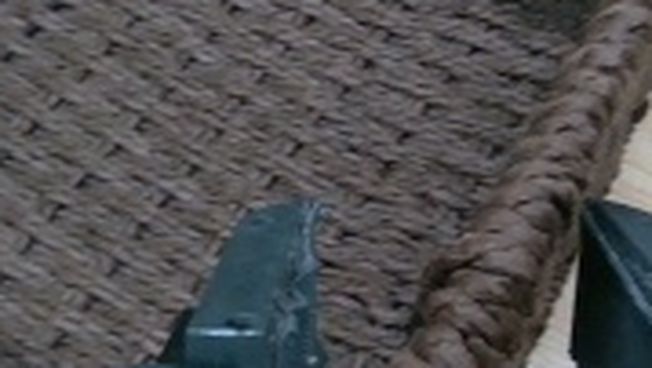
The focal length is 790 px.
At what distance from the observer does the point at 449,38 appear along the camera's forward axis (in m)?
0.235

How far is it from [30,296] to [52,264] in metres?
0.010

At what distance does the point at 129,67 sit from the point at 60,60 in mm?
23

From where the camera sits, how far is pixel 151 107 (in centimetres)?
23.6

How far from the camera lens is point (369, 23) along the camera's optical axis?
24.3 centimetres

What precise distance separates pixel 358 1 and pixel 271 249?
0.172 m

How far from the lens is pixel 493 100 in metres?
0.220

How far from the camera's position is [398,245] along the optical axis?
7.85 inches

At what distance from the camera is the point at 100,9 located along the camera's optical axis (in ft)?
0.854

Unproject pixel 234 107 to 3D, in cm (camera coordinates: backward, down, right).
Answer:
(-23.3, -2.2, -2.6)

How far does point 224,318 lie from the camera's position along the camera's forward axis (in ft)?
0.249

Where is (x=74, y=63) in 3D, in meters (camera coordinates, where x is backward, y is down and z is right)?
(-0.249, -0.037, -0.076)

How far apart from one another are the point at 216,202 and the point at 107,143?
4.0 centimetres

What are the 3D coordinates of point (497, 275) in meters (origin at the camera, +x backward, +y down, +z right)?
(-0.085, 0.010, 0.019)

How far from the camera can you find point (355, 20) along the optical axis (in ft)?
0.803

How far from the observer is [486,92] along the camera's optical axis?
0.730 ft

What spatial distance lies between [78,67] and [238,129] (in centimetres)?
5.8

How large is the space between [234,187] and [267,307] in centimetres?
14.1
